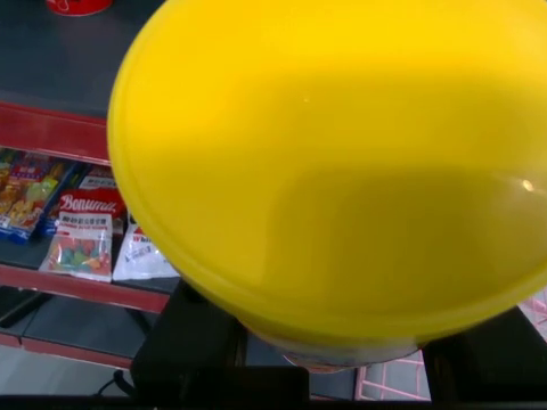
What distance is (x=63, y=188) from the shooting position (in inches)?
29.30

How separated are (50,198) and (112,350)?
1.503ft

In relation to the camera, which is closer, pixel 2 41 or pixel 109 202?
pixel 2 41

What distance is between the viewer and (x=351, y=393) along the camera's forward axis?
3.043 ft

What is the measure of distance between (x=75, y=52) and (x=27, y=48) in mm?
44

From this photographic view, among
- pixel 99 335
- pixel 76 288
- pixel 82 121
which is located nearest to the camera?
pixel 82 121

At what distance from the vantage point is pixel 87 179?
2.504 ft

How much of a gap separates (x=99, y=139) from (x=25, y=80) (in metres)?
0.09

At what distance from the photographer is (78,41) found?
0.38 metres

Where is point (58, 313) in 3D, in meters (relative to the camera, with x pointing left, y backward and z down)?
(0.564, -1.024, 0.287)

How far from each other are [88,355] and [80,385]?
0.12 meters

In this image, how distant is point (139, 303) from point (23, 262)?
0.21 metres

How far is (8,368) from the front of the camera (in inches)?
41.41

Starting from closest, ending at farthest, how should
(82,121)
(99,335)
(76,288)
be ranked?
(82,121) < (76,288) < (99,335)

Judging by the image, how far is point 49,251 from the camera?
0.69m

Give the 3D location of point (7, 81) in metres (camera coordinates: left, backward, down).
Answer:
(0.227, -0.336, -0.106)

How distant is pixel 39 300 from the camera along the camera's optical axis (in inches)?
40.76

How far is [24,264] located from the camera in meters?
0.68

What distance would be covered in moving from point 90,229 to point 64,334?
1.567 feet

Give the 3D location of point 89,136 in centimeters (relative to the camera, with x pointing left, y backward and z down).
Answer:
(15.3, -32.4, -5.8)

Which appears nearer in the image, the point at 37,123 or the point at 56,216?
the point at 37,123

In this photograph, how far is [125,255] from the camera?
2.219 ft

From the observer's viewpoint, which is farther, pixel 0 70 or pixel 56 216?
pixel 56 216
